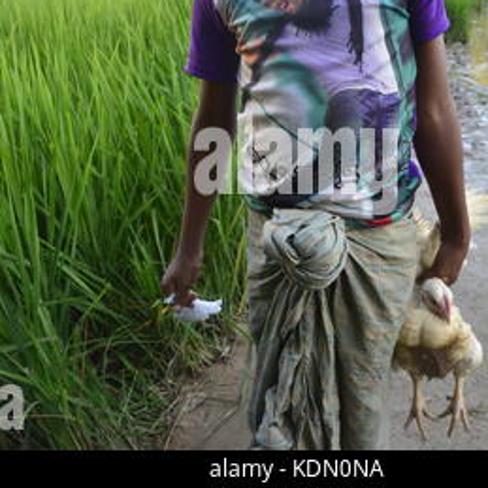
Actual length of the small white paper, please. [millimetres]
96 millimetres
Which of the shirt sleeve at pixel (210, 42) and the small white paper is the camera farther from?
the small white paper
